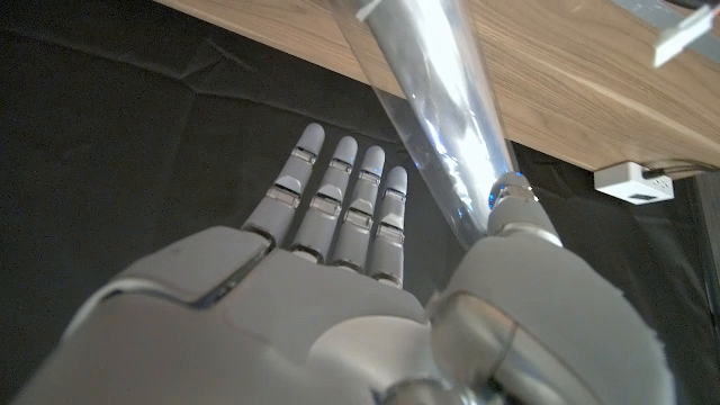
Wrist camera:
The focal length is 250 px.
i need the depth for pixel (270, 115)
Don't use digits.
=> forty-four centimetres
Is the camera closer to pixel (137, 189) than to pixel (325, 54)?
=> yes
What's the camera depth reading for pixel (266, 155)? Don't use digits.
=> forty-three centimetres
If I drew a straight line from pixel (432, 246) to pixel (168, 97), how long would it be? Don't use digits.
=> fifty-one centimetres
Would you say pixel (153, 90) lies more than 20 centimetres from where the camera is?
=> yes
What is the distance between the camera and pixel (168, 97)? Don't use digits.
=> forty-one centimetres
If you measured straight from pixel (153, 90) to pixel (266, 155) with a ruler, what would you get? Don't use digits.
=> twenty centimetres
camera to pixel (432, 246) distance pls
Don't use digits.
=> forty-seven centimetres
